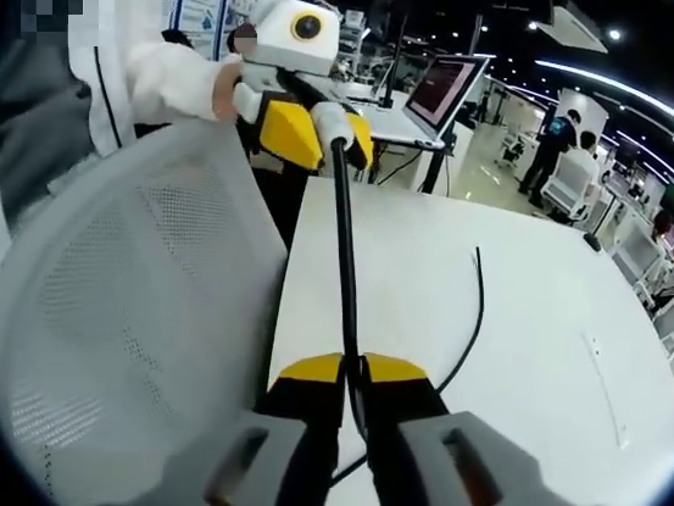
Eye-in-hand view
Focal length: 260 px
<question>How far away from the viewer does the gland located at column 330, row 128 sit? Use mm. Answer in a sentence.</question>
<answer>The distance from the camera to the gland located at column 330, row 128 is 123 mm.</answer>
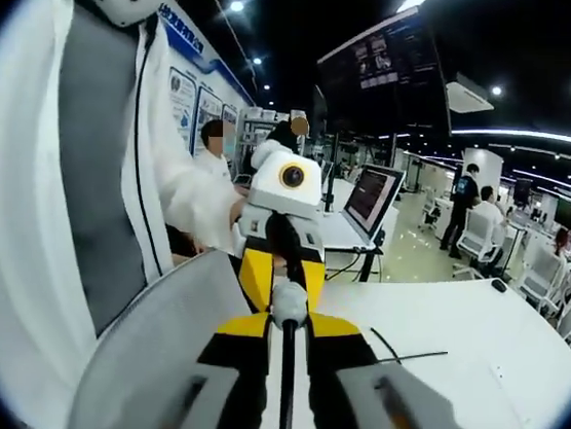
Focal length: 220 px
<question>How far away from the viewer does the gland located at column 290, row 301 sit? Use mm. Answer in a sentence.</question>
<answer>The distance from the camera to the gland located at column 290, row 301 is 119 mm.</answer>
